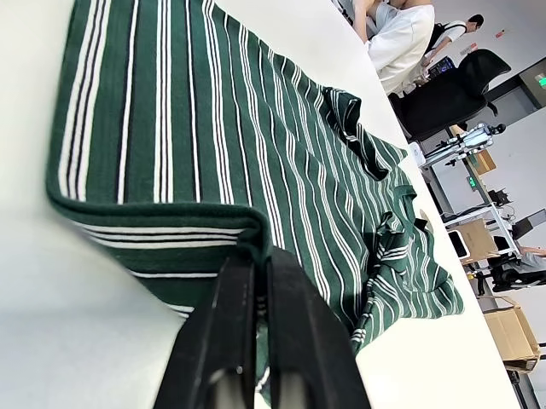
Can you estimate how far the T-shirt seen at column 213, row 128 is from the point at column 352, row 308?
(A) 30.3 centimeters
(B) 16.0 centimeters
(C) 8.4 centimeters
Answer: (B) 16.0 centimeters
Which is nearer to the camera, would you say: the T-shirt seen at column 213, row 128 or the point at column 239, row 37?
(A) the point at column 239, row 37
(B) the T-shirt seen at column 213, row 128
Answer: (B) the T-shirt seen at column 213, row 128
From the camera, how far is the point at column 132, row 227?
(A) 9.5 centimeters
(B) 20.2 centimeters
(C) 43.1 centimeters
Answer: (A) 9.5 centimeters
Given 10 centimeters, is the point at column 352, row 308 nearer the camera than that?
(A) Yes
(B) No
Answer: (B) No
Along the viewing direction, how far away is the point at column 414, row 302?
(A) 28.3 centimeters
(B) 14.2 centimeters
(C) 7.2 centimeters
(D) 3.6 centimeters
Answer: (A) 28.3 centimeters
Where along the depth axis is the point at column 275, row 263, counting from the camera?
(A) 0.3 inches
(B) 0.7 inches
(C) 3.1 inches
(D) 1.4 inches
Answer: (C) 3.1 inches
